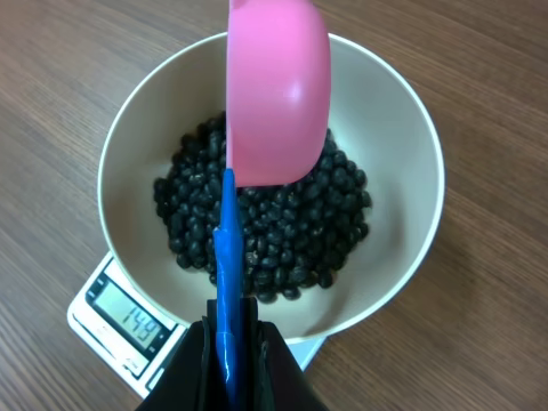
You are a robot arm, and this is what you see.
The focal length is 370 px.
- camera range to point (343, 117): 0.238 m
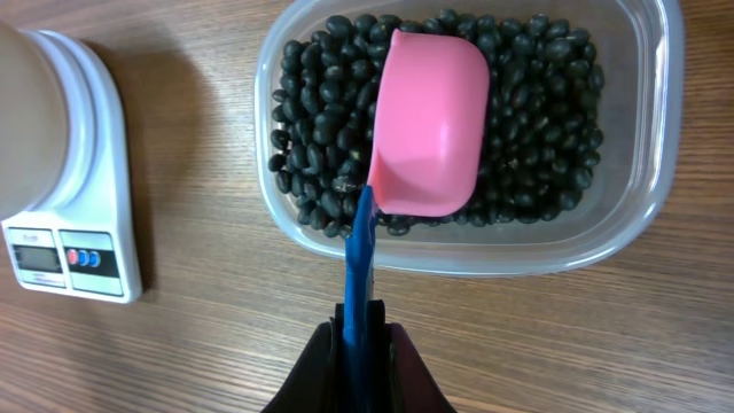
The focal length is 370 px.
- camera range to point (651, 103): 0.120 m
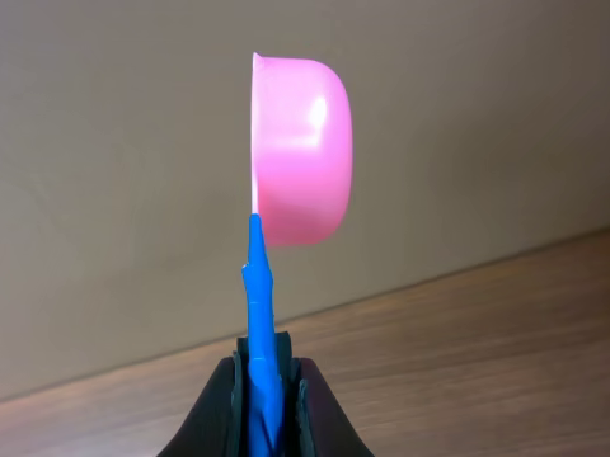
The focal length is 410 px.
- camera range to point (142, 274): 0.494 m
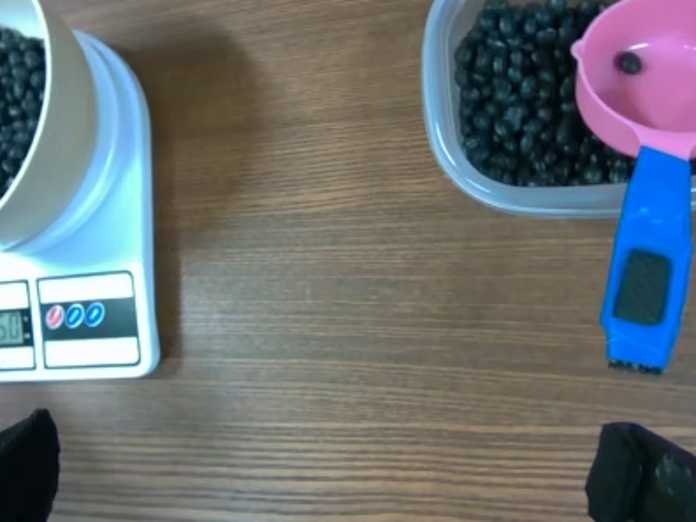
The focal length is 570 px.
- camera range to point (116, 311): 0.328 m
